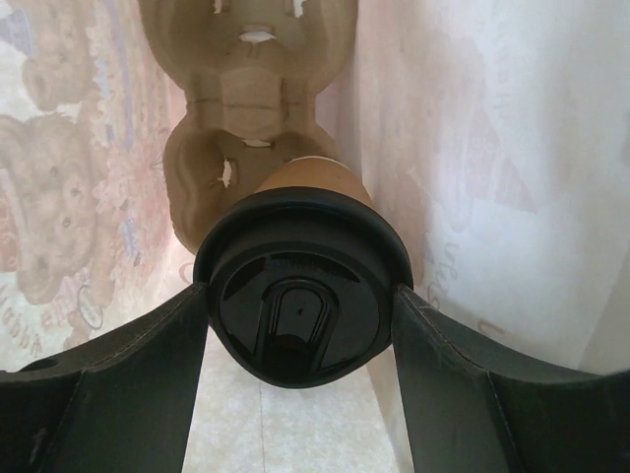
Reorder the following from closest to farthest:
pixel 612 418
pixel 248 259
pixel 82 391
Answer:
pixel 612 418 → pixel 82 391 → pixel 248 259

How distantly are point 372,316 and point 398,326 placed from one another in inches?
0.53

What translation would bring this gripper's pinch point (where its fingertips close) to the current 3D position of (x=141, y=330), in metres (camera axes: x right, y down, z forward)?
(-0.037, 0.003, -0.055)

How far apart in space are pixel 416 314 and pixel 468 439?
41mm

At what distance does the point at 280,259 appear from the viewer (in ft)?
0.419

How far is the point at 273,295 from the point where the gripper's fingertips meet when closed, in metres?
0.017

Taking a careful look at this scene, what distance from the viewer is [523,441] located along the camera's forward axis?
0.183 ft

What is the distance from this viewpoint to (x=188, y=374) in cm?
11.3

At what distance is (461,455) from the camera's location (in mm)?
73

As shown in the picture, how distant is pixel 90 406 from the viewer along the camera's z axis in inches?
2.53

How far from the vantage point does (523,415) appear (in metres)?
0.052

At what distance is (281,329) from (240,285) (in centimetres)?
2.3

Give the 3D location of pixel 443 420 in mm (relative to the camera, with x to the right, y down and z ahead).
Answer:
(27, 38, 81)

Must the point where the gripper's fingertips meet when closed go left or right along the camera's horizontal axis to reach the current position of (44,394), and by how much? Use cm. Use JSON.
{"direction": "left", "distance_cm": 3.2}

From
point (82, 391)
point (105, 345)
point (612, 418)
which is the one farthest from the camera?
point (105, 345)

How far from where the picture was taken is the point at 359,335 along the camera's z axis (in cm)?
14.0

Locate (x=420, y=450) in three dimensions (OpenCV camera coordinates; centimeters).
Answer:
(2.7, 5.4, 9.9)

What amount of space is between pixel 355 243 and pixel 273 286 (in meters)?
0.032

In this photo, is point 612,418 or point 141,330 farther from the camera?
point 141,330

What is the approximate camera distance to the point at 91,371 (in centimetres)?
6.6

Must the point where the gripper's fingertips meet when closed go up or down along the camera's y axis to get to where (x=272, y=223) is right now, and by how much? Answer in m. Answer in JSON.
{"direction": "up", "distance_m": 0.025}

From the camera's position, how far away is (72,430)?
0.198ft

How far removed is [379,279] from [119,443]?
85mm

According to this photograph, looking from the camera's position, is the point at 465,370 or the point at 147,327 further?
the point at 147,327

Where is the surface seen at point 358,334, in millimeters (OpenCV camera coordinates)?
(15, 34, 140)

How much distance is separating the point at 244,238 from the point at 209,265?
0.023 meters

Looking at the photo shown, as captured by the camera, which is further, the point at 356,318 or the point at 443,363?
the point at 356,318
